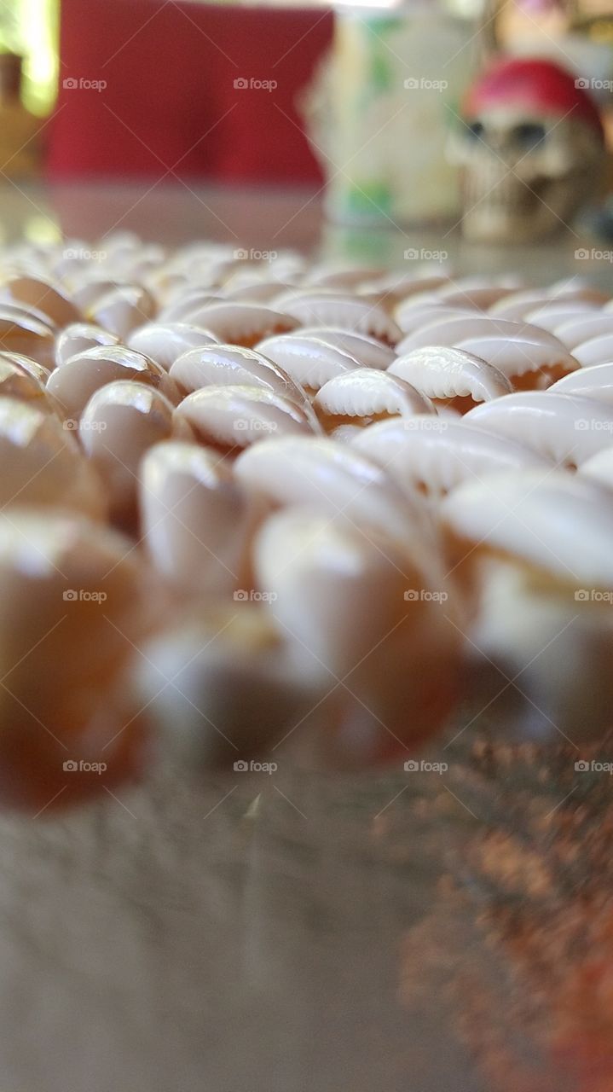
Length of the white glossy shell located at <441, 451>? Measure in inches. about 0.8 inches
Find the distance between the white glossy shell located at <441, 451> and the camera. Measure in inches. about 6.6 inches
